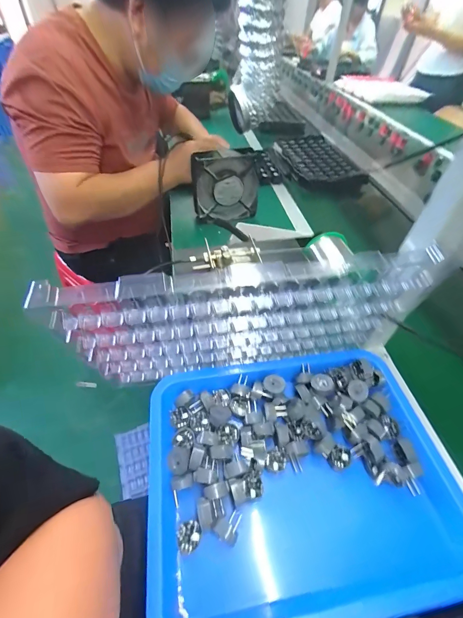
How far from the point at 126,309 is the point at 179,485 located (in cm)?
20.3

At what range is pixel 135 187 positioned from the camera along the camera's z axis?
657mm

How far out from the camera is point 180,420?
1.235 feet

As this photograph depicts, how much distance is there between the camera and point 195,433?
365 millimetres

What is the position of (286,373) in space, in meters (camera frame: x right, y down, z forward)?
(0.078, 0.091, 0.414)

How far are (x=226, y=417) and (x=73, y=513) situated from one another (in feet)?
0.640

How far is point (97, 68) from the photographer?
61.0 centimetres

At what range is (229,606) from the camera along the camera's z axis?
0.893 ft

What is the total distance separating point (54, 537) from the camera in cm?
18.3

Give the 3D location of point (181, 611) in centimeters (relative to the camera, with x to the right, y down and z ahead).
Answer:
(-4.6, 27.8, 26.7)

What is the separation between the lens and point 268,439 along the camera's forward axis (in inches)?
14.29

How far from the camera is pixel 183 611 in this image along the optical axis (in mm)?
267

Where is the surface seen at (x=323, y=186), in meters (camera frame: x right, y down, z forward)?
(0.291, -0.389, 0.923)

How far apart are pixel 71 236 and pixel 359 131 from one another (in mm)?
1302

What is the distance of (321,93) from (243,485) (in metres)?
2.126

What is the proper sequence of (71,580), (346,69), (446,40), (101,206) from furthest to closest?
(346,69), (446,40), (101,206), (71,580)

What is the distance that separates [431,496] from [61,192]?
2.561 feet

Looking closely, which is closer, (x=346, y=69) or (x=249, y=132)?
(x=249, y=132)

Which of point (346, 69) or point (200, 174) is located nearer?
point (200, 174)

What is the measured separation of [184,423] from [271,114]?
1.454 metres

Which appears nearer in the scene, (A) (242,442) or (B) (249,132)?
(A) (242,442)

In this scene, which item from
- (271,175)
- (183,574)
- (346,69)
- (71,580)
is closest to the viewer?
(71,580)

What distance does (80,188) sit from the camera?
59.9cm
